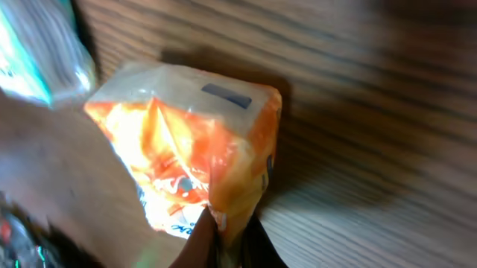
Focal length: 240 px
Relative to where the hand is now, is the orange pack seen at <187, 141> left or right? Format: JSON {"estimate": "left"}
image from the wrist: is it up or down to get on the orange pack seen at <187, 141>
Format: JSON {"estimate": "up"}
Find the depth of the orange pack seen at <187, 141>. Measure in inches. Format: JSON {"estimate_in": 2.5}
